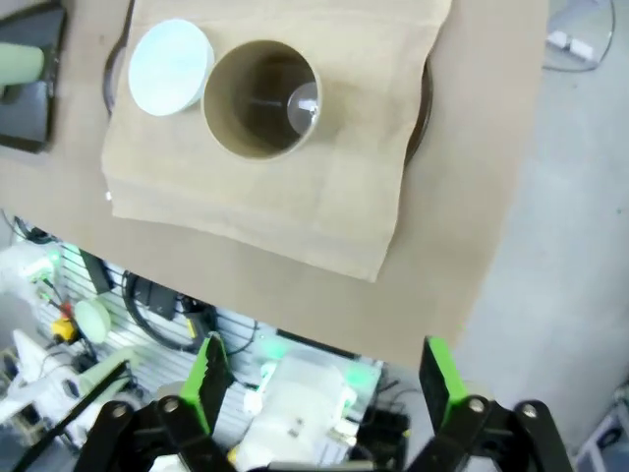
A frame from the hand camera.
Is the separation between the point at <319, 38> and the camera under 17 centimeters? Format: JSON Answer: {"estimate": false}
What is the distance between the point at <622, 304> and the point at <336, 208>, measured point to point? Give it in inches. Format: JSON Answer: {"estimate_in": 57.5}
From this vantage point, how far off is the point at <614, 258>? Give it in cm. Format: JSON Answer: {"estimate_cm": 105.5}
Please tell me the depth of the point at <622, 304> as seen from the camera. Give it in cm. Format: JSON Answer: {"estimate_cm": 108.8}
